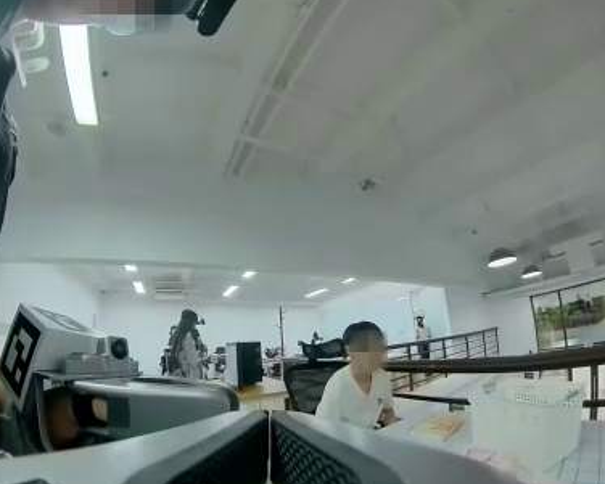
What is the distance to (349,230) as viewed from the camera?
3.91 m

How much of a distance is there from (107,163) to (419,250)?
532.2 centimetres

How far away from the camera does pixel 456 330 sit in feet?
16.66

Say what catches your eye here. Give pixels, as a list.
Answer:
- basket (533, 423)

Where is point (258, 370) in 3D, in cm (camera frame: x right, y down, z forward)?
(-43.8, 130.7, 220.9)

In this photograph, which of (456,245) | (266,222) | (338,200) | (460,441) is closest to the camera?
(460,441)

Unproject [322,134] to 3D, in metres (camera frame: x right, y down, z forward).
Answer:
(0.258, -1.319, 2.967)

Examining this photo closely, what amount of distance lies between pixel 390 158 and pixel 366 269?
1716 mm

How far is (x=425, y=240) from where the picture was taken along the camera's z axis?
4.83m

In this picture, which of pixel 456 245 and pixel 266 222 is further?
pixel 456 245

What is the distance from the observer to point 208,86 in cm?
209.8

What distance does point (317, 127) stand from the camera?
9.429ft

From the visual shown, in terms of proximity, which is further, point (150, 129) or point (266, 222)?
point (266, 222)

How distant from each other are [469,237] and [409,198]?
8.243ft

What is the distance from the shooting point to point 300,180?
370.6 centimetres

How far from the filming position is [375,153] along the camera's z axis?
11.159 feet

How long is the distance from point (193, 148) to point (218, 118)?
1.840 feet

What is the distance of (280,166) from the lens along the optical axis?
336.5 centimetres
